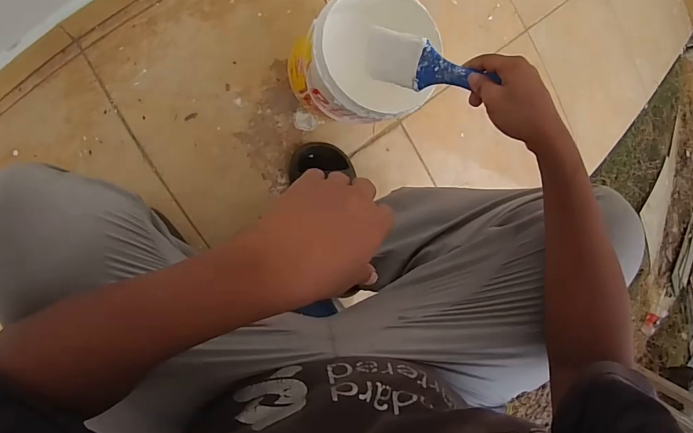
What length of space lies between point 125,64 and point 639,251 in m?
0.77

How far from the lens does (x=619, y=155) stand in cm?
108.8

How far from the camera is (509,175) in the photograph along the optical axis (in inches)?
33.68

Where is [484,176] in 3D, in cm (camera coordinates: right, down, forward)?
(28.3, -7.6, 83.4)

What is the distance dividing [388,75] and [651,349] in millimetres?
1692

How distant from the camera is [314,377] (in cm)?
32.4

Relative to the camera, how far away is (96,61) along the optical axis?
0.56m

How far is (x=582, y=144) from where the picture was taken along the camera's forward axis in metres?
0.93

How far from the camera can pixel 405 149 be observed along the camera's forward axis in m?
0.76

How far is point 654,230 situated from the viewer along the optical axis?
1236 millimetres

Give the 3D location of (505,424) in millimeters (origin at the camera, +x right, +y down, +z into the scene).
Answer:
(108, 140, 246)

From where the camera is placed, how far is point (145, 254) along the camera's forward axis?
307mm

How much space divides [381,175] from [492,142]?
262 millimetres

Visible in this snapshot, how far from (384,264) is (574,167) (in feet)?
0.91

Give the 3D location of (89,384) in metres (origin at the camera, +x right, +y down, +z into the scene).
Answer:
(-0.166, 0.117, 0.230)

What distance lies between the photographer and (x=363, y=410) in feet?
0.91
